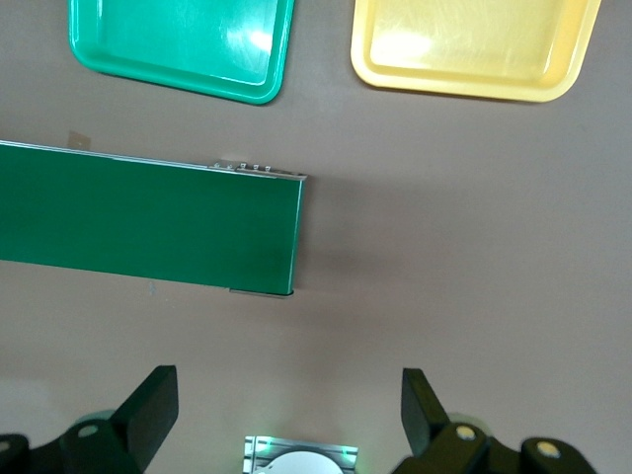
> Which of the point at (210, 283) or the point at (15, 324) is the shorter distance from the camera?
point at (210, 283)
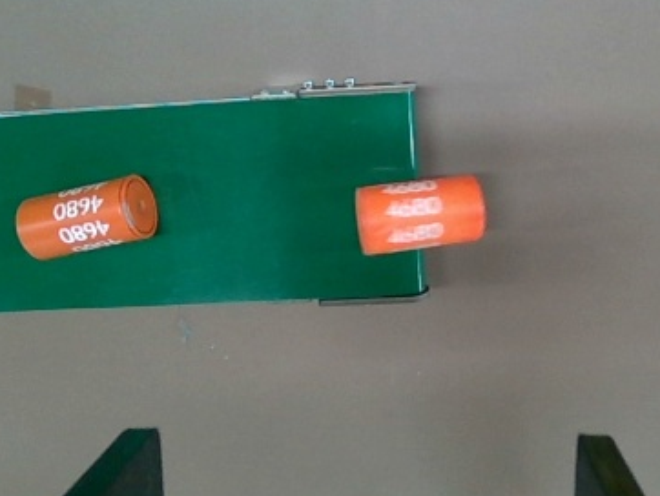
> Which of the point at (504, 378) or the point at (321, 144) is the shorter distance from the camera?
point at (321, 144)
